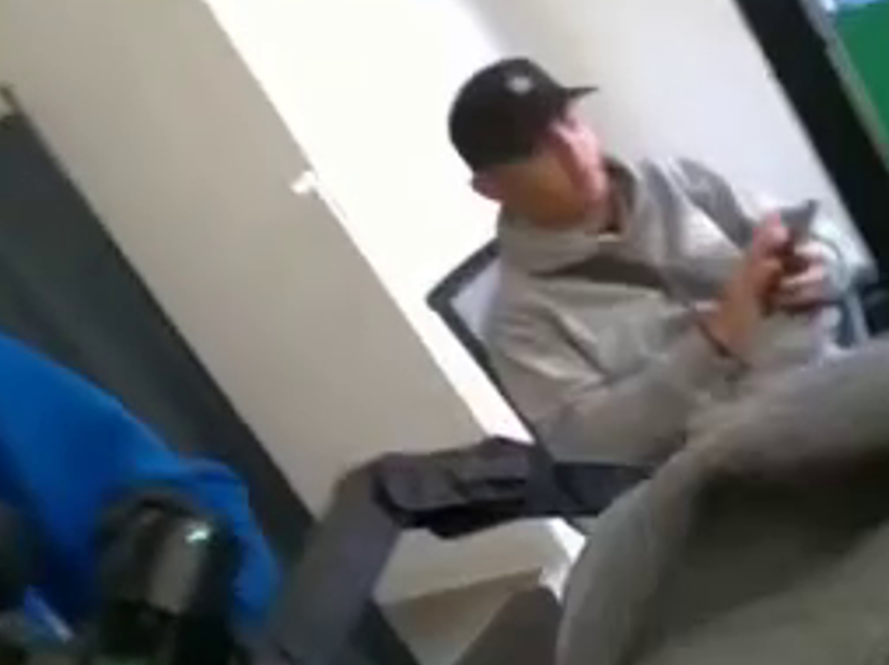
> Before the grasp: does the hat @ (509, 106) fit within a 0.23m grip aperture?
A) No
B) Yes
B
> Which one's nearer, the blue sleeve @ (50, 449) or the hat @ (509, 106)?
A) the blue sleeve
B) the hat
A
